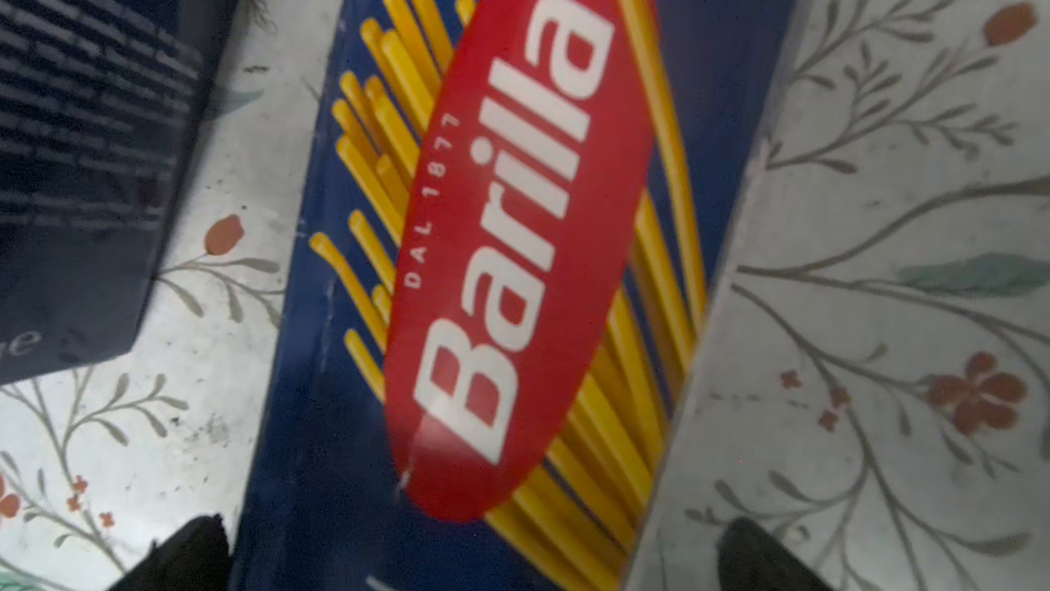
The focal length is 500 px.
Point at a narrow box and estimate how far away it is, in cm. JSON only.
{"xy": [520, 212], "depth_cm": 7.1}
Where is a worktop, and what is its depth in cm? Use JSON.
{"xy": [946, 290], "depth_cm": 9.8}
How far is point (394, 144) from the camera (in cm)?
7.8
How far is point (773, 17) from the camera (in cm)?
7.1
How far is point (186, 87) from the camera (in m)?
0.108
